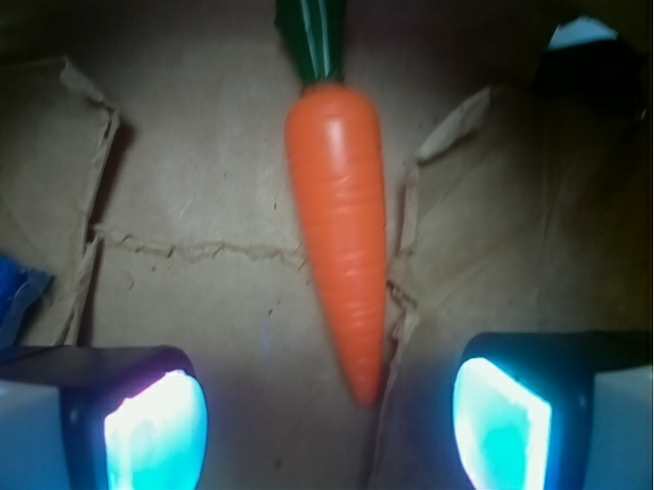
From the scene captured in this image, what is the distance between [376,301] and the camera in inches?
3.78

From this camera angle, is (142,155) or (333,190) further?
(142,155)

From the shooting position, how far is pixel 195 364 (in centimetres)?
11.2

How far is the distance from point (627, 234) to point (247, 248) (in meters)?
0.12

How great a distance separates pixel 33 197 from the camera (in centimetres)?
10.8

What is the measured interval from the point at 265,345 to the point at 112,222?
0.217 ft

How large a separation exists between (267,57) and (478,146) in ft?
0.25

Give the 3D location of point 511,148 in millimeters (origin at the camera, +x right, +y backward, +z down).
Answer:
(66, -108, -34)

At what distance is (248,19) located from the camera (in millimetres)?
108

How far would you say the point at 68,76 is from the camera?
0.09m

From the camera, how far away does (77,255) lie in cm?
10.7

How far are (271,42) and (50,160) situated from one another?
0.277 feet

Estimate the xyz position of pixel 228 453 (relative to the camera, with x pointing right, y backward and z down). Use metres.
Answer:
(-0.028, -0.112, 0.070)

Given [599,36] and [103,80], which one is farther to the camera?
[103,80]

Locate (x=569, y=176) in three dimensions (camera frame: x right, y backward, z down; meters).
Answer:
(0.084, -0.104, -0.024)

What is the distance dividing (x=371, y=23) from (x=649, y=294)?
121 mm

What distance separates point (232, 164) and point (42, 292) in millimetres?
72

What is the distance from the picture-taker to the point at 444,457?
10.9 cm

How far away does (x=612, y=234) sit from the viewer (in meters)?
0.10

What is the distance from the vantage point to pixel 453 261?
0.368ft
